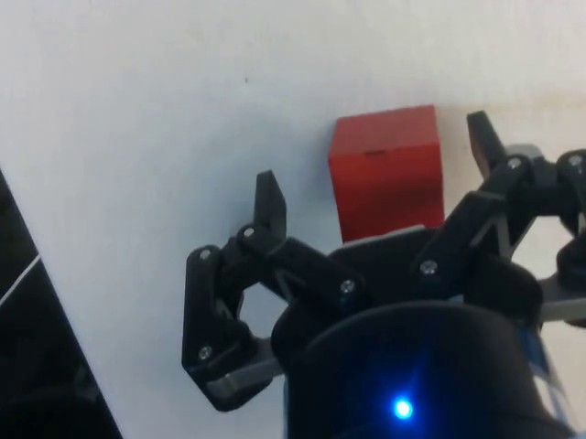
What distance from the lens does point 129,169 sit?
32.4cm

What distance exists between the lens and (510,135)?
0.280 m

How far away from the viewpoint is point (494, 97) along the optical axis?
0.272m

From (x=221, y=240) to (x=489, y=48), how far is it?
7.15 inches

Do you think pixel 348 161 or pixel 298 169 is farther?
pixel 298 169

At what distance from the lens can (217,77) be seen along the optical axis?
0.288m

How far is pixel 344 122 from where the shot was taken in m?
0.281

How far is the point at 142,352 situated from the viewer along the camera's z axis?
401mm

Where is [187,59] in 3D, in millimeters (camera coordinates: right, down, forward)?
(-55, -87, 286)

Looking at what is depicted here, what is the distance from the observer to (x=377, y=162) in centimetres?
24.4

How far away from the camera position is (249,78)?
286mm

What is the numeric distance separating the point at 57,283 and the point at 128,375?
0.089 meters

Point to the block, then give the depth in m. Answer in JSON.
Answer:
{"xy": [387, 169], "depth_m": 0.245}

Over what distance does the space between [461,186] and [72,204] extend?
230mm

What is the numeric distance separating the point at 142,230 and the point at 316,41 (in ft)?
0.519

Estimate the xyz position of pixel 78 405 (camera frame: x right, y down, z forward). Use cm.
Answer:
(-62.9, 51.2, 163.0)

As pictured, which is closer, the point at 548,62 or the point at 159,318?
the point at 548,62

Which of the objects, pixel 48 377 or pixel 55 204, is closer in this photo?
pixel 55 204
